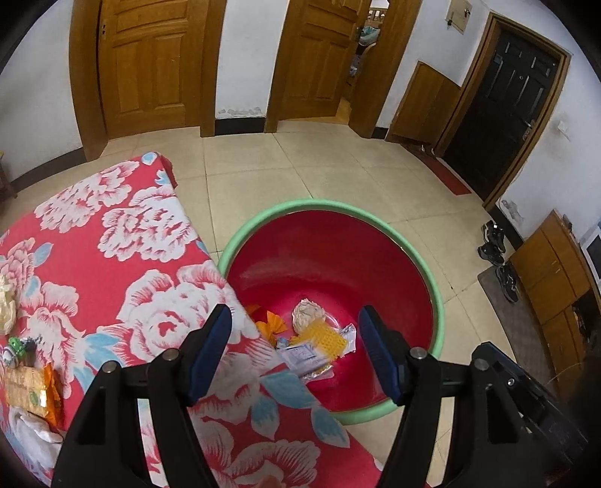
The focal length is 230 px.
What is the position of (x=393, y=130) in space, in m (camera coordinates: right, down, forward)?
(0.912, -1.125, 1.860)

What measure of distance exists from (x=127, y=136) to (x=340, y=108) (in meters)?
2.13

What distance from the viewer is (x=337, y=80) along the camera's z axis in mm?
1705

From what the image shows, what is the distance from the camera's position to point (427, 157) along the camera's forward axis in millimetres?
2018

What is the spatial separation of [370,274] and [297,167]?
3.636ft

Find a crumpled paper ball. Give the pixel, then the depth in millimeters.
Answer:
[307, 314], 418 millimeters

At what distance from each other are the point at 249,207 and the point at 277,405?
0.97 m

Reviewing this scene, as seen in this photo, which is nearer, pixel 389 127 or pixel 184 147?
pixel 184 147

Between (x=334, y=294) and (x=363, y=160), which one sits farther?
(x=363, y=160)

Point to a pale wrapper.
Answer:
(6, 307)

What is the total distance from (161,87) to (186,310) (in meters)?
1.73

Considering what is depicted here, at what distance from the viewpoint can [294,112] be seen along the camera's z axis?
1734mm

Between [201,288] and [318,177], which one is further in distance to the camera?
[318,177]

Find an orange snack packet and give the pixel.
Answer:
(32, 386)

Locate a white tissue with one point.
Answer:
(26,429)

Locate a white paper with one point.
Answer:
(300, 355)

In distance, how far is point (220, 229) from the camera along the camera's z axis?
0.92 meters

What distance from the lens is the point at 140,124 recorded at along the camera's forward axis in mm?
1231

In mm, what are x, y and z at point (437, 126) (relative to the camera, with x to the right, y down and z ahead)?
(1507, -1315, 1902)

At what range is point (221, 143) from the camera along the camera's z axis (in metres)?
1.33

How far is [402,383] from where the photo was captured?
6.4 cm

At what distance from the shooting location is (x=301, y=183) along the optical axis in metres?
1.21

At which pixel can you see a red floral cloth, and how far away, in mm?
(112, 262), 158 mm
